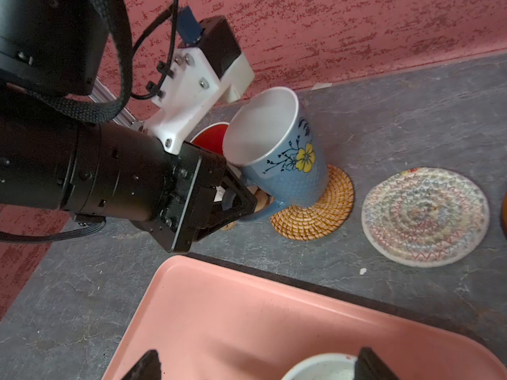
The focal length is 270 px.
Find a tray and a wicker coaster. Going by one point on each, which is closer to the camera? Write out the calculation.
Tray: pixel (289, 312), depth ≈ 28.2 cm
Wicker coaster: pixel (315, 213), depth ≈ 32.4 cm
Compare the depths: 28.2 < 32.4
Closer to the camera: tray
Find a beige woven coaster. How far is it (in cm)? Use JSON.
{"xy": [424, 215], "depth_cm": 26.4}
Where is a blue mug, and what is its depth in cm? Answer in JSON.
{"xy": [283, 161], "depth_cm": 23.1}
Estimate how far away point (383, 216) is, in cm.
28.2
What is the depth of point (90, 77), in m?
0.131
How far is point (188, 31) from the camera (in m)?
0.178
